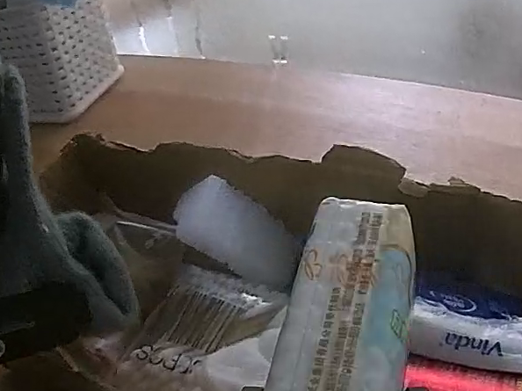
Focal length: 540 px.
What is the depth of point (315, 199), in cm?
23.6
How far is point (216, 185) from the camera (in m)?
0.232
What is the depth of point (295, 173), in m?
0.231
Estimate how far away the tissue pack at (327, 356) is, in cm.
10.2
